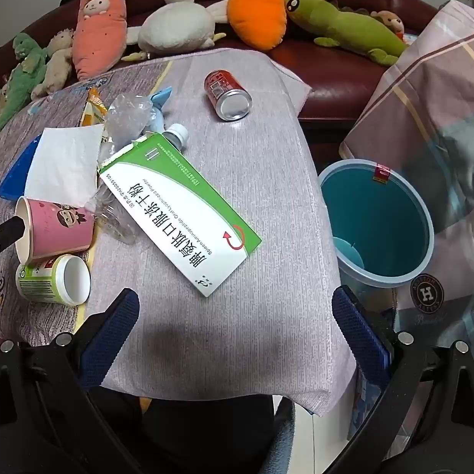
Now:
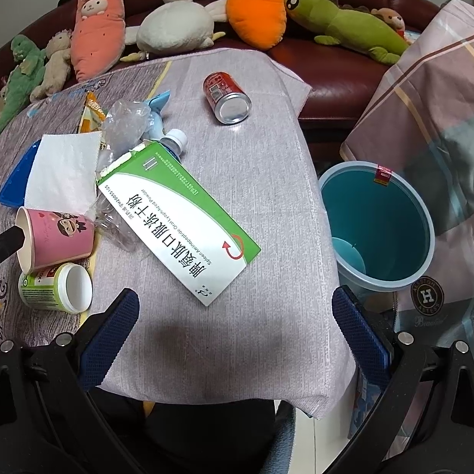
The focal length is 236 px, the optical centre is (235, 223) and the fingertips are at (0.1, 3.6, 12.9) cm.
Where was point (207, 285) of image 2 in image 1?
[207, 276]
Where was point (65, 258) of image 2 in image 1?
[64, 249]
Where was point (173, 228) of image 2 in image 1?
[174, 217]
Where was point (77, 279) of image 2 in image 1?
[75, 270]
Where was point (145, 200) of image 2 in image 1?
[147, 189]
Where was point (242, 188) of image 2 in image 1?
[242, 182]
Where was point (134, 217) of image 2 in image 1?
[134, 205]
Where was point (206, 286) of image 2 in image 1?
[207, 276]
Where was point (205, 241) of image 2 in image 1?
[206, 231]
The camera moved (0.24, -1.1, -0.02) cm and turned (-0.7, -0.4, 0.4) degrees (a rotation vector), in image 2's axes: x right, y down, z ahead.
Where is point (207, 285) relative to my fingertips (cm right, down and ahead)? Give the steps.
Match in image 1: (207, 276)
Lens distortion: too large to triangulate
Estimated depth ≈ 19.1 cm
Right of the camera ≈ -2.4 cm
Down from the camera ≈ 5.2 cm
From the fingertips = (right, down, depth) − fingertips = (-2.4, 5.2, 19.1) − (0.1, 3.6, 12.9) = (-2.5, 1.6, 6.2) cm
Would the fingertips close on that exact spot? no
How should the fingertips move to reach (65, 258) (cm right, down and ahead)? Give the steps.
Match in image 1: (64, 249)
Lens distortion: too large to triangulate
Estimated depth ≈ 20.0 cm
Right of the camera ≈ -18.0 cm
Down from the camera ≈ 3.6 cm
From the fingertips = (right, down, depth) − fingertips = (-18.0, 3.6, 20.0) − (0.1, 3.6, 12.9) = (-18.1, 0.0, 7.1) cm
Would the fingertips close on that exact spot? no
